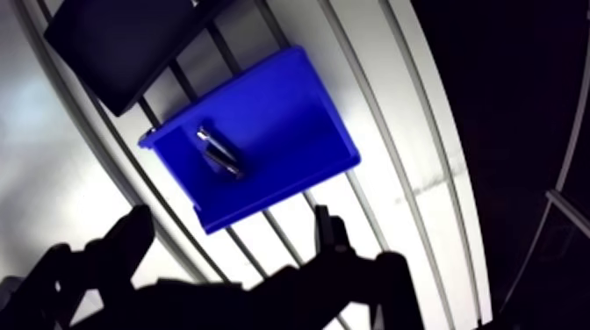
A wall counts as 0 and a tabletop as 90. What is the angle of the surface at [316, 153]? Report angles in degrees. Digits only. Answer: 3
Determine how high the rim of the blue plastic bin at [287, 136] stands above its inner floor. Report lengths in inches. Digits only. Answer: 2.8
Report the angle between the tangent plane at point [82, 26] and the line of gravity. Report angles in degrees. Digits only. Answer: 87
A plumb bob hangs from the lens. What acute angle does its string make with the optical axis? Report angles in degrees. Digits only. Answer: 24
